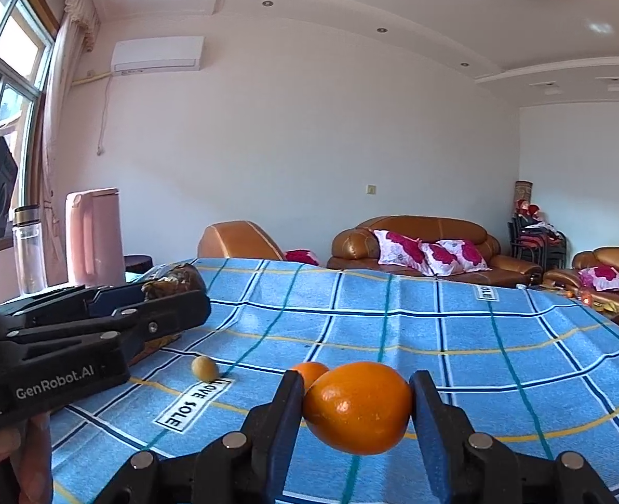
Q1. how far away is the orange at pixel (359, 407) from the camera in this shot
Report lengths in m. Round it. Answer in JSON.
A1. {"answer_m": 0.1}

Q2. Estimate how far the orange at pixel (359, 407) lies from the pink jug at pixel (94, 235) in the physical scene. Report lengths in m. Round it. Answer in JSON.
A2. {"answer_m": 0.6}

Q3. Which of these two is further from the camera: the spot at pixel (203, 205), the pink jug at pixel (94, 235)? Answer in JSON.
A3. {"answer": "spot at pixel (203, 205)"}

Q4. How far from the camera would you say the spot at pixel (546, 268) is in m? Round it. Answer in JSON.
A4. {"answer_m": 3.0}

